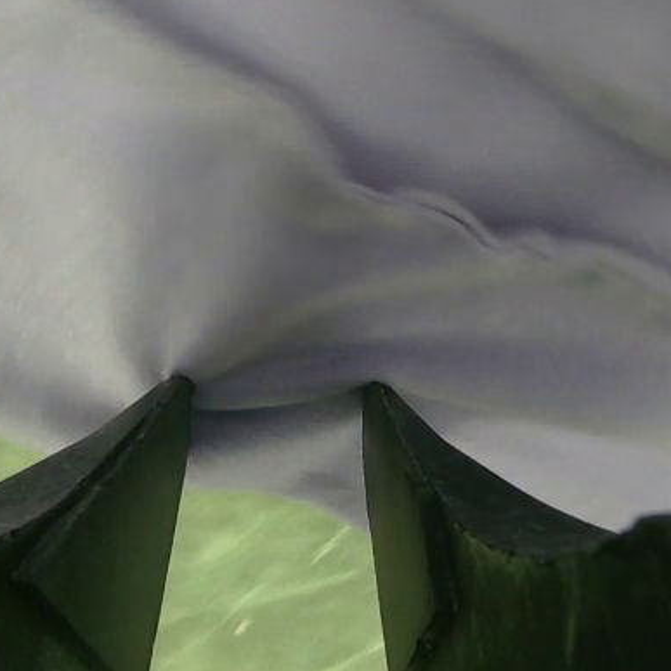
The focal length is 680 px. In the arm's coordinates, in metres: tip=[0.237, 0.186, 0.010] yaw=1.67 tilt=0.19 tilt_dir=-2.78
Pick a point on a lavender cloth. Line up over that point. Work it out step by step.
Lavender cloth: pixel (493, 156)
Going straight down, the gripper lands at: (273, 386)
Gap right in the image ~ 0.042 m
Gap up in the image ~ 0.049 m
Image right, in the arm's axes = (cos(yaw), sin(yaw)) = (cos(1.67), sin(1.67)) = (-0.099, 0.995)
Image up, in the arm's axes = (-sin(yaw), cos(yaw)) = (-0.995, -0.099)
Move = gap right * image right + gap up * image up = 0.042 * (-0.099, 0.995) + 0.049 * (-0.995, -0.099) = (-0.053, 0.037) m
Target = tip + move = (0.237, 0.186) + (-0.053, 0.037) = (0.184, 0.223) m
Distance to move = sqrt((-0.053)**2 + 0.037**2) = 0.065 m
Lined up already (within 0.02 m)? 0.065 >= 0.02, so no
